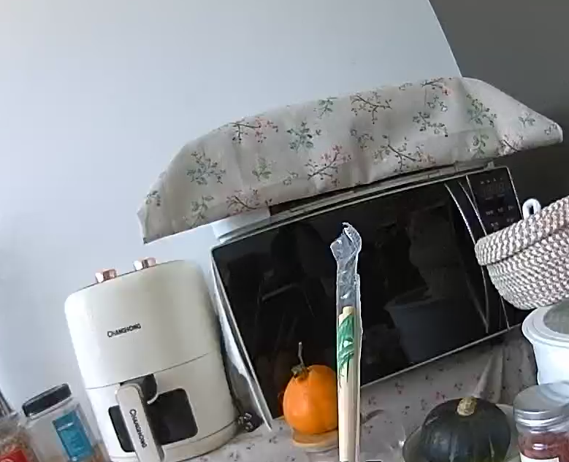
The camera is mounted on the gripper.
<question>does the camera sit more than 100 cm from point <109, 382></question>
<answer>No</answer>
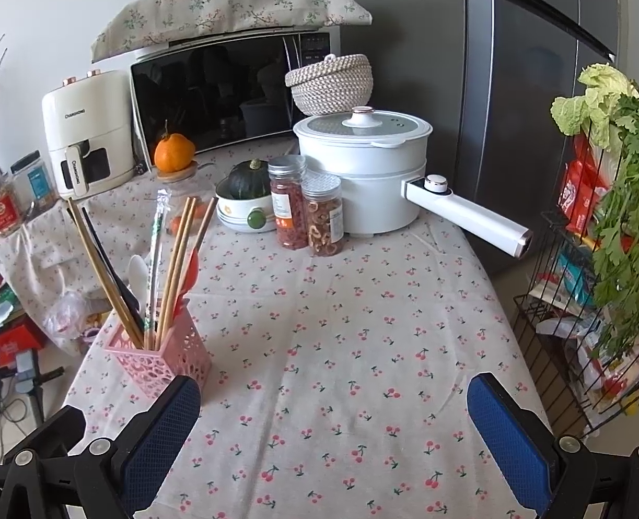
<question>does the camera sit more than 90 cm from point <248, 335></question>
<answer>No</answer>
